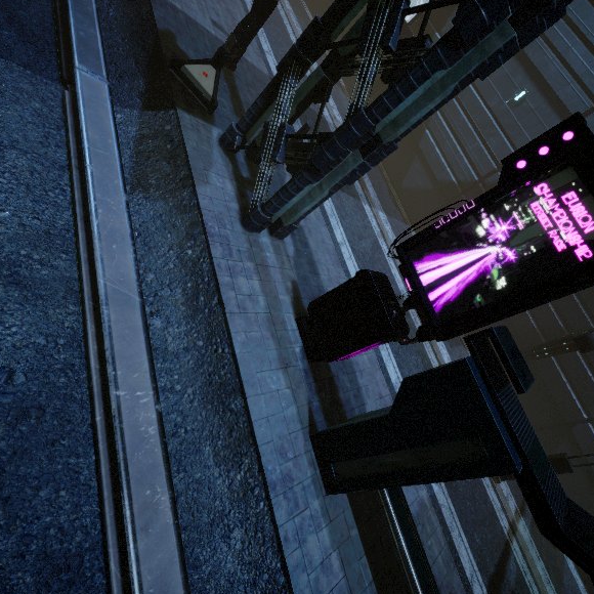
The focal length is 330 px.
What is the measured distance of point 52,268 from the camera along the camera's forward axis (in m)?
5.69

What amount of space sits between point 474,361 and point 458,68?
4972 mm

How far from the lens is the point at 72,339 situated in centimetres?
543

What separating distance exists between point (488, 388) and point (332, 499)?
3639 millimetres

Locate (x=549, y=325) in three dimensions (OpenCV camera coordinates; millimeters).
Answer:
(11432, 1270, 14498)

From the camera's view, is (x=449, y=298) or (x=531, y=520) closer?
(x=449, y=298)

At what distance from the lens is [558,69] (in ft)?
48.1

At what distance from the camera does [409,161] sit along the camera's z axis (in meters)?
19.6

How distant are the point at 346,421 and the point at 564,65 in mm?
19065

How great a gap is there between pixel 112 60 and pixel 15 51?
226 cm

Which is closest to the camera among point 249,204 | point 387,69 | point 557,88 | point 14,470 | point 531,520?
point 14,470

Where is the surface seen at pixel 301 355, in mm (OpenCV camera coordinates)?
(115, 1335, 7450)

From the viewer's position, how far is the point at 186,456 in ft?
18.6

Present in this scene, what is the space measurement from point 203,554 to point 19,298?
489 cm

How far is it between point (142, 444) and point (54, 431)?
4.08 feet

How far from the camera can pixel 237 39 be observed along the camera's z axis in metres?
10.4

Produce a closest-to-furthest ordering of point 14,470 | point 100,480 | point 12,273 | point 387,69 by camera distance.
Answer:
1. point 14,470
2. point 100,480
3. point 12,273
4. point 387,69

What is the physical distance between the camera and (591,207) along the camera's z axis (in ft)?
14.6

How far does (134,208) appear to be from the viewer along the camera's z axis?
23.7ft

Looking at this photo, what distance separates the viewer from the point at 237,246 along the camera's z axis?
754 centimetres

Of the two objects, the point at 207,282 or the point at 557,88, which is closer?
the point at 207,282

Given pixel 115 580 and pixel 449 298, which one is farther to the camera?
pixel 449 298

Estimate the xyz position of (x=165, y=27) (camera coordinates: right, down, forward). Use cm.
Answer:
(-378, -777, 950)
